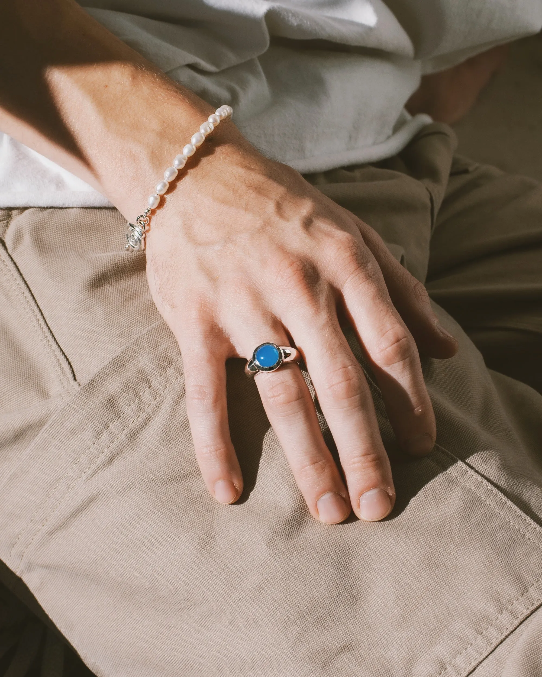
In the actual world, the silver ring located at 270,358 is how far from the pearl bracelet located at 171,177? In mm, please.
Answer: 91 millimeters
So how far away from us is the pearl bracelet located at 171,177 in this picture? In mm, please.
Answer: 305 millimeters
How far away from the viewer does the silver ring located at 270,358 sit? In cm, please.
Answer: 27.4 centimeters
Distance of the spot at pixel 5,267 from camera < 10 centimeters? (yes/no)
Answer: no
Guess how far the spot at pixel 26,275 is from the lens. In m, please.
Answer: 0.308 meters
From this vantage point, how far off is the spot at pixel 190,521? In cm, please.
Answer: 26.9 centimeters
